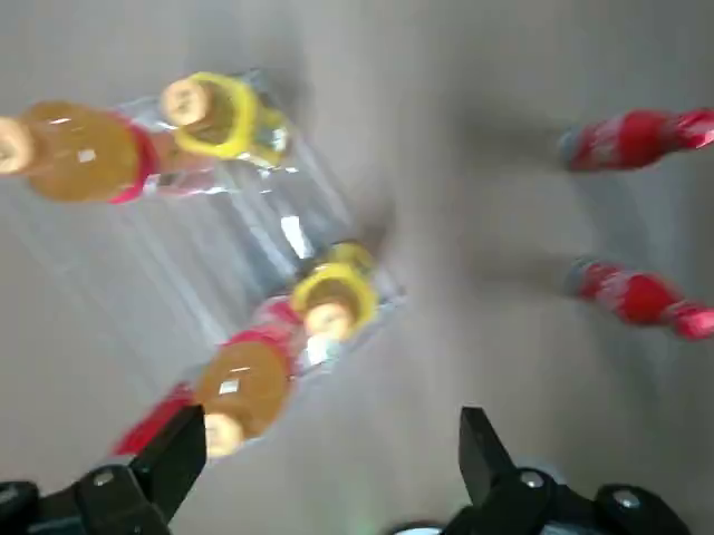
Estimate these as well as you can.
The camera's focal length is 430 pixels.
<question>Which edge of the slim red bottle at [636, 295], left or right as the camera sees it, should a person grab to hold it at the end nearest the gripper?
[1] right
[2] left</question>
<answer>[2]</answer>
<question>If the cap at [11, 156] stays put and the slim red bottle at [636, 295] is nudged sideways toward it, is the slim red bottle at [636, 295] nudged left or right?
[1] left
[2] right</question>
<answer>[1]</answer>
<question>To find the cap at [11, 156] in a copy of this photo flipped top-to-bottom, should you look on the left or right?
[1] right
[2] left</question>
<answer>[2]</answer>
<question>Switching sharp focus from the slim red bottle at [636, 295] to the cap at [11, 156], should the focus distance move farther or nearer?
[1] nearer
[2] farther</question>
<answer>[1]</answer>
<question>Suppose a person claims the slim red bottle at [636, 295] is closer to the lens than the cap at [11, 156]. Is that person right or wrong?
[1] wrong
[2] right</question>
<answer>[1]</answer>
